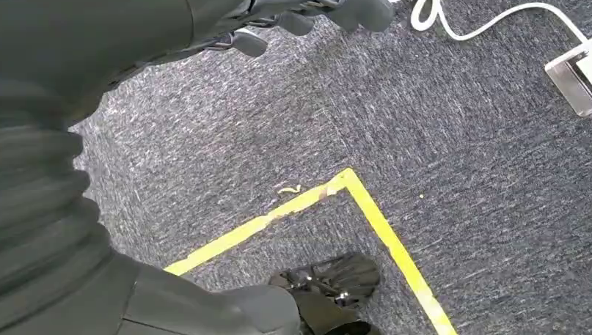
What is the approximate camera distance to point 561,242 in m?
0.47

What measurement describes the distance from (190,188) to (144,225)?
0.10 meters

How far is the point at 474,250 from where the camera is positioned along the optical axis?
19.11 inches

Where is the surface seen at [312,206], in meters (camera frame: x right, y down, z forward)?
(0.027, 0.065, 0.527)

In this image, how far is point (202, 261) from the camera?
0.54m

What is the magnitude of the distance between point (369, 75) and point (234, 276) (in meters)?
0.41

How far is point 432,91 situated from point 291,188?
0.942 feet

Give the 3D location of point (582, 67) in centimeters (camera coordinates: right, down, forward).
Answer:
(45.6, -15.9, 47.8)

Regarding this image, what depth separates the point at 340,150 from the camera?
52.9cm

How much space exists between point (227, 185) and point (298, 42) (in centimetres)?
28.2

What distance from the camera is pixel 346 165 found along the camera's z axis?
52.6cm

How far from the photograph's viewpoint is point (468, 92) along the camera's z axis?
50.9 cm

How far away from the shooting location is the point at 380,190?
514 mm

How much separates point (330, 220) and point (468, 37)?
38.5 centimetres

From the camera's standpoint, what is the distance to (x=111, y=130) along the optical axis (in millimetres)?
590

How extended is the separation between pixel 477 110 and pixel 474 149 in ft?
0.22

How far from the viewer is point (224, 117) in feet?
1.84

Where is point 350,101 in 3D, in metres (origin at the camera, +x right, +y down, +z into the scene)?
(0.093, -0.113, 0.535)
